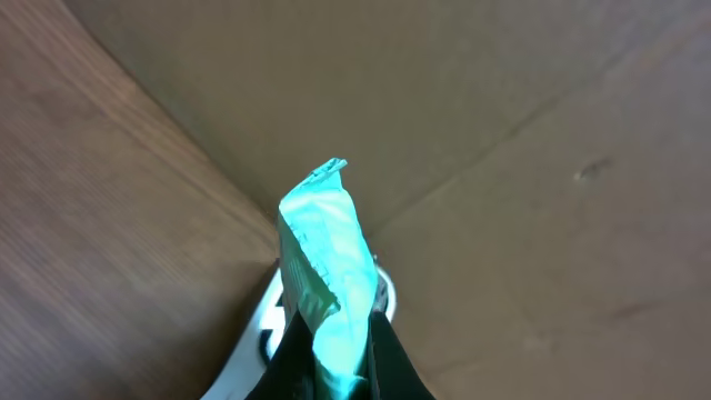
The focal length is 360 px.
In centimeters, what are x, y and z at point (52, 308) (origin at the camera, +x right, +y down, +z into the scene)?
(-17.6, 6.5, 21.0)

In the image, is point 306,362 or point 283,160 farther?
point 283,160

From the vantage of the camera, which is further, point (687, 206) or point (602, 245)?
point (602, 245)

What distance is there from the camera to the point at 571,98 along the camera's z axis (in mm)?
190

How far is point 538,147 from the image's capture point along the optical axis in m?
0.209

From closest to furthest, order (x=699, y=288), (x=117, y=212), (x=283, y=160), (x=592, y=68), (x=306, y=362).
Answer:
(x=306, y=362) → (x=592, y=68) → (x=699, y=288) → (x=117, y=212) → (x=283, y=160)

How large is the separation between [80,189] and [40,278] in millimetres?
67

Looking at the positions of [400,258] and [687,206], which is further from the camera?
[400,258]

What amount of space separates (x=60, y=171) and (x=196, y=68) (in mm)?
132

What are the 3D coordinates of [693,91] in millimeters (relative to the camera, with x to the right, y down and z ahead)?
(160, -50, 167)

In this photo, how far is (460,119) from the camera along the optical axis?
0.224m

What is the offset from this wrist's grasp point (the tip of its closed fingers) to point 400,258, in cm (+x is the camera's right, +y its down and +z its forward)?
(4.0, 1.4, 20.3)

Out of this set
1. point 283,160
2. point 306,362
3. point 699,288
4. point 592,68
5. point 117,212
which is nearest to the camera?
point 306,362

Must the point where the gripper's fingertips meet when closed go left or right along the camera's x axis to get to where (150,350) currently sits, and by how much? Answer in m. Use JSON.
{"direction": "left", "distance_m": 0.128}

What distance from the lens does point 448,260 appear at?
0.276 metres

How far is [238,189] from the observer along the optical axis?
33.2 cm

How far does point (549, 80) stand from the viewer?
0.192 metres

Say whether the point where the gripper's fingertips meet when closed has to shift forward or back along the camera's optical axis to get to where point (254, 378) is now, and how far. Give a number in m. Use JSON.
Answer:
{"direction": "forward", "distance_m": 0.091}

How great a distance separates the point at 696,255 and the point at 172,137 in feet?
1.250

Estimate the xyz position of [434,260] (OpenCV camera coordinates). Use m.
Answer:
(0.065, 0.048, 0.282)

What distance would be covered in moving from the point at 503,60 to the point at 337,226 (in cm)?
16.1

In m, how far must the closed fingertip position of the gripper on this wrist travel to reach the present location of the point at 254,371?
0.120

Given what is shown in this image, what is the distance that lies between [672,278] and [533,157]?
10.6 centimetres

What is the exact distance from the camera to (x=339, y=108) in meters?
0.263

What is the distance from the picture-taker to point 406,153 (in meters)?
0.253

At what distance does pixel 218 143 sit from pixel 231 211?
0.069 m

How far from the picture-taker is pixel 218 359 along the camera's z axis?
0.808ft
